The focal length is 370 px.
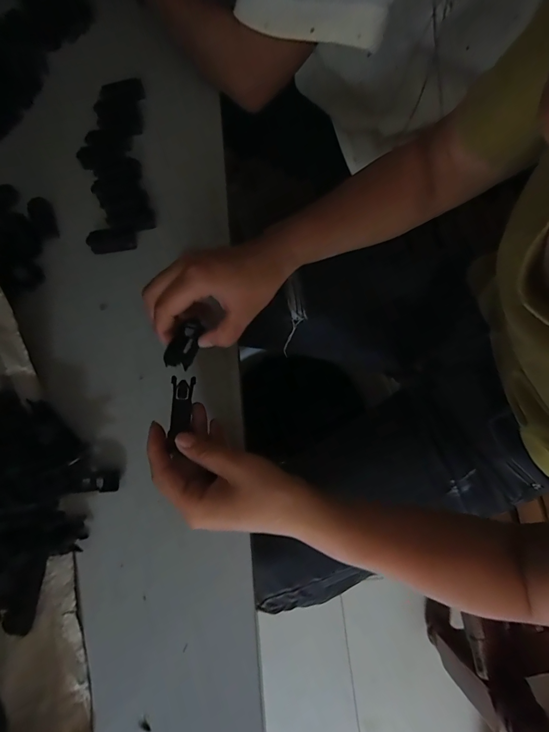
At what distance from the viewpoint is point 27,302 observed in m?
0.39

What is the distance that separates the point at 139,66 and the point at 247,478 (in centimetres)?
50.2

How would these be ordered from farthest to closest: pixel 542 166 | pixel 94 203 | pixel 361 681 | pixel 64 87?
pixel 361 681 > pixel 64 87 > pixel 94 203 > pixel 542 166

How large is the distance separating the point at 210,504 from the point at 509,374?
284 mm

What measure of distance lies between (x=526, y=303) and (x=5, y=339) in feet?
1.40

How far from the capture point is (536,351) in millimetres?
269

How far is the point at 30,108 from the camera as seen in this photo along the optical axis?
1.505ft

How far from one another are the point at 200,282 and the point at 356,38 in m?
0.28

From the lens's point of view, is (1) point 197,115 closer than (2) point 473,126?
No

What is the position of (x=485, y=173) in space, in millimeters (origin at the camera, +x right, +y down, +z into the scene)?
(175, -160, 307)

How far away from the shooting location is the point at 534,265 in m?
0.24

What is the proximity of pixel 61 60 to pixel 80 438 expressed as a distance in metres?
0.49

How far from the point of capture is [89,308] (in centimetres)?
38.9

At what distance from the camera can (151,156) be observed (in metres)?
0.43

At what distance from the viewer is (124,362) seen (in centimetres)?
37.1

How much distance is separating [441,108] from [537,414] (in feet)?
1.27

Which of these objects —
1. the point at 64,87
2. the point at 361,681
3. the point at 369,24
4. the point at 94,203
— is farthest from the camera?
the point at 361,681

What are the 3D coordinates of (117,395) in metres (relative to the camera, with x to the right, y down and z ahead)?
(-0.153, 0.029, 0.361)

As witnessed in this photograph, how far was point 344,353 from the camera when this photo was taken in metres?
0.49

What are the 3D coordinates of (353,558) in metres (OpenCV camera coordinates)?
(0.056, 0.137, 0.263)

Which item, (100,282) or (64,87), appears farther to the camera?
(64,87)

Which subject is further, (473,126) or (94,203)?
(94,203)

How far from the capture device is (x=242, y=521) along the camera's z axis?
0.25 m
